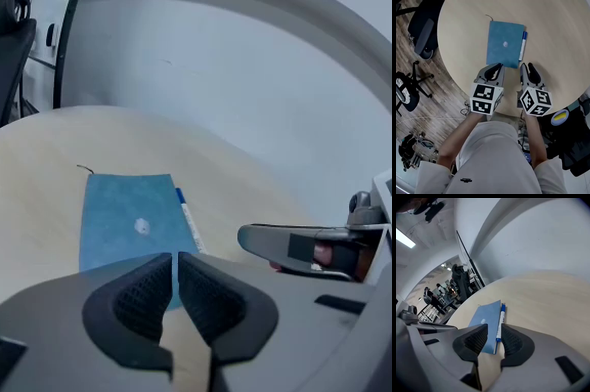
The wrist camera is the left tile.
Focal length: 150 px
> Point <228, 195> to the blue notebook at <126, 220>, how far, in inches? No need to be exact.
It's about 10 in.
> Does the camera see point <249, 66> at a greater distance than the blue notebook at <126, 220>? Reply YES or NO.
YES
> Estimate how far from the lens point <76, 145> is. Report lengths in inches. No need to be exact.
Approximately 11 in.
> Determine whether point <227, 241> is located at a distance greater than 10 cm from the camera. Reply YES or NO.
YES
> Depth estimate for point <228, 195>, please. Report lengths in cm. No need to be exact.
Looks like 39 cm.
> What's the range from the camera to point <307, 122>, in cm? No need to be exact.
Looks like 58 cm.
